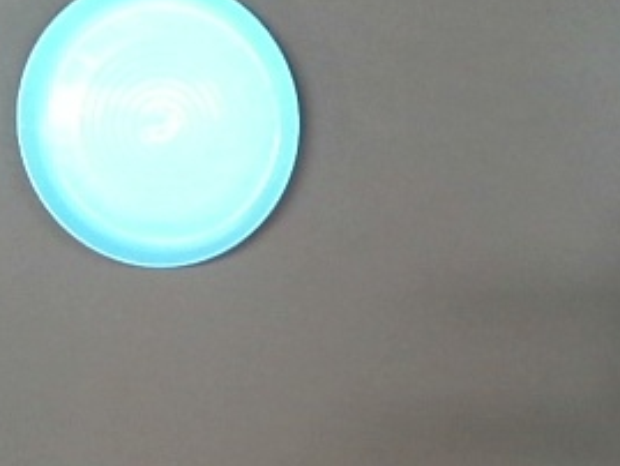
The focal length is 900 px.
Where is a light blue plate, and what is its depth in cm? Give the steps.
Pixel: (157, 102)
Edges: (17, 121), (298, 121)
Size in pixels = 298 - 17 = 281 px
True size ~ 18.4 cm
Distance from the camera = focal length * true size / size in pixels = 900 * 18.4 / 281 = 58.9 cm
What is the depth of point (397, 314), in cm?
62.3
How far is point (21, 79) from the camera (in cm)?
57.7
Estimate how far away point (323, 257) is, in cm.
61.6
